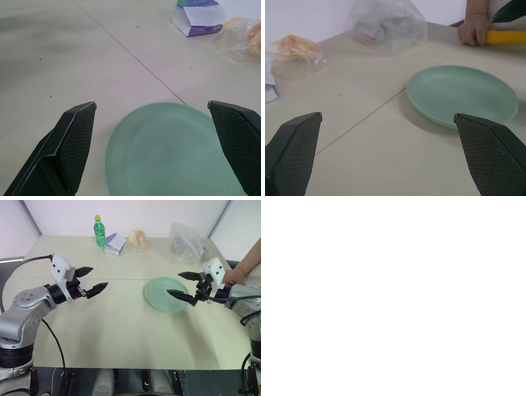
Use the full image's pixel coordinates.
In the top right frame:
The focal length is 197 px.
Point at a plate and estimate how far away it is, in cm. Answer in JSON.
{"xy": [462, 90], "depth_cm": 39.2}
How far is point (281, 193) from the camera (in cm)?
6.1
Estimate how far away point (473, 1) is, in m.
0.619
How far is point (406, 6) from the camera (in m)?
0.510
